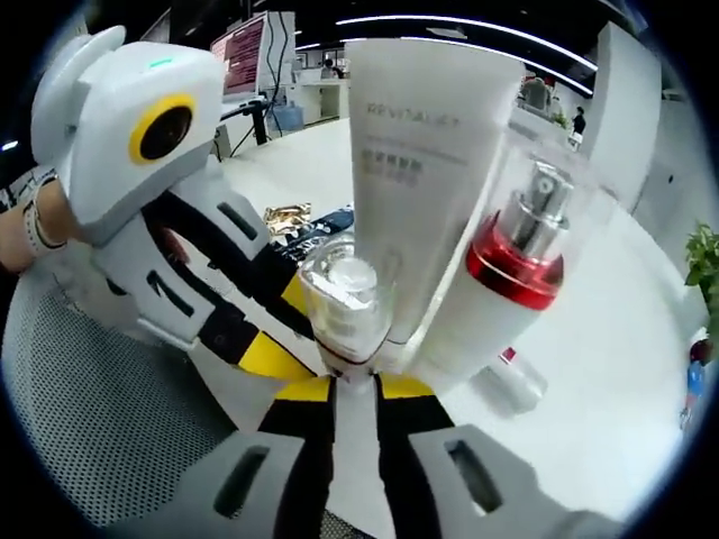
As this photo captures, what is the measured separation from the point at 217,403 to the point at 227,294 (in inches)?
4.24

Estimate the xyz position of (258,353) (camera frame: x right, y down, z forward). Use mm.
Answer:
(-44, 38, 95)

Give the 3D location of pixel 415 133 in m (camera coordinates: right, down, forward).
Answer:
(0.019, -0.043, 0.065)

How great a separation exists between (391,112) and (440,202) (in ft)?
0.114

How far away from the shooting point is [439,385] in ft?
0.431

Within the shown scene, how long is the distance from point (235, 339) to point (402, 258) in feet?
0.265

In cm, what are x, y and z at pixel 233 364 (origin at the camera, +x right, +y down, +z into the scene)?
(-5.4, 4.1, 8.7)

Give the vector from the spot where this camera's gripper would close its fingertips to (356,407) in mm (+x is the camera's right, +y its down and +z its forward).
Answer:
(-12, 41, 17)

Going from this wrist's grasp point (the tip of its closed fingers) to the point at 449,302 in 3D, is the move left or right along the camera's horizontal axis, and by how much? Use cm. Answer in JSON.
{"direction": "right", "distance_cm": 2.6}

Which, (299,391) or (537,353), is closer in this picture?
(299,391)

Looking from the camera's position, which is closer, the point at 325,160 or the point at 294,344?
the point at 294,344

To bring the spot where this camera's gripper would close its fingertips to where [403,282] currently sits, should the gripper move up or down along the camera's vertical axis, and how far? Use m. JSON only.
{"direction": "up", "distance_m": 0.049}

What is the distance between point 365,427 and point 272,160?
0.485m

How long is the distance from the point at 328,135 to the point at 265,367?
0.596 meters

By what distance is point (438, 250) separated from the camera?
3.44 inches

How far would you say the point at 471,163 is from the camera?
0.061m

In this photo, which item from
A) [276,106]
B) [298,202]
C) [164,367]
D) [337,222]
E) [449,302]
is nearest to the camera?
[449,302]

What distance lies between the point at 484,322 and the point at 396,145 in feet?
0.234

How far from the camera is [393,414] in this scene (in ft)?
0.226

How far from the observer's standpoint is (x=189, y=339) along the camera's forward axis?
0.076 meters

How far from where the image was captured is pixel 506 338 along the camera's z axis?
0.256 feet

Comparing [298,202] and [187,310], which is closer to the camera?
[187,310]

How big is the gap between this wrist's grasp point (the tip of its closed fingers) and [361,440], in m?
0.061

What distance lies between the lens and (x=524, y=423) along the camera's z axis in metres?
0.122

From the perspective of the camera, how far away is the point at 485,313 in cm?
7.5

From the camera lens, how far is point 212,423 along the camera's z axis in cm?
12.6

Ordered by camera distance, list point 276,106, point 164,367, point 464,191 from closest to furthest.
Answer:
1. point 464,191
2. point 164,367
3. point 276,106
